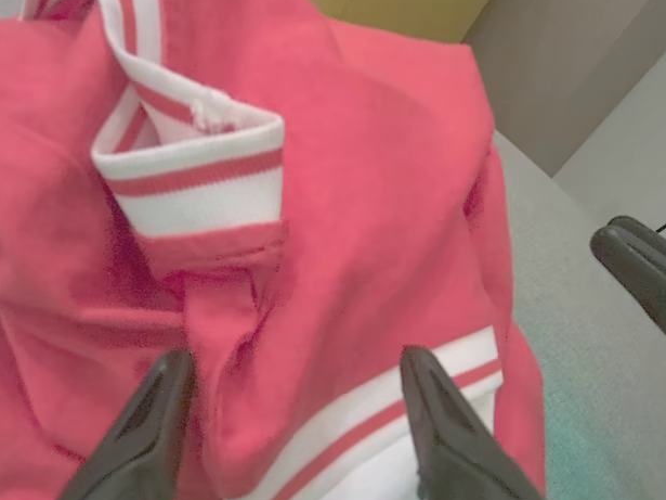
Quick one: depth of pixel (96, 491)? It's about 6.6 centimetres away.
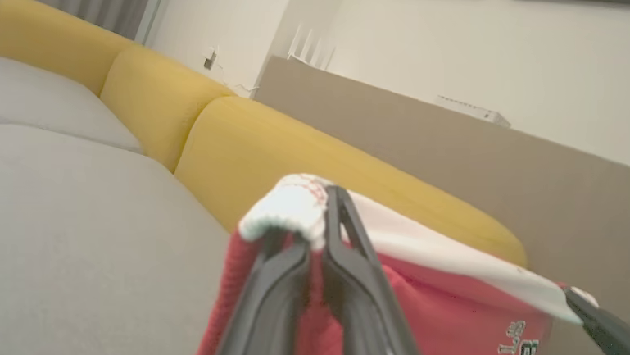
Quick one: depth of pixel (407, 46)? It's about 162.1 centimetres away.
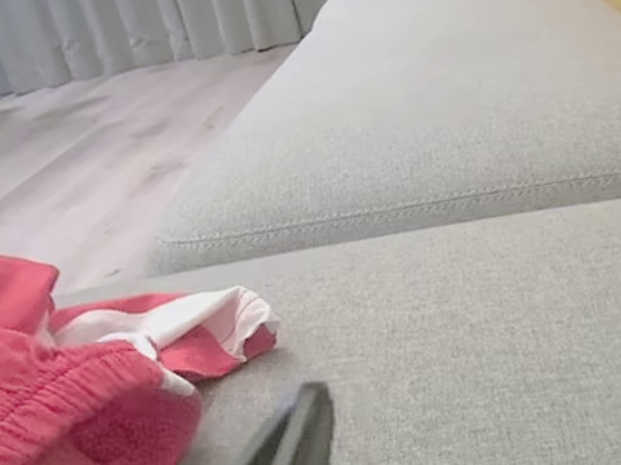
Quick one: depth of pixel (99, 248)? It's about 174.7 centimetres away.
